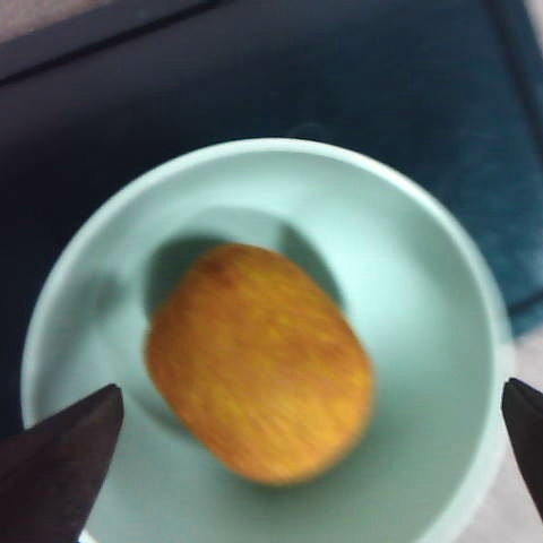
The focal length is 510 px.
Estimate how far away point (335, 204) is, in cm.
16.9
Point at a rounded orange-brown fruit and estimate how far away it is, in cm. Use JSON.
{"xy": [258, 362], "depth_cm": 14.1}
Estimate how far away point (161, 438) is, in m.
0.18
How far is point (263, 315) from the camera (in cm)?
14.4
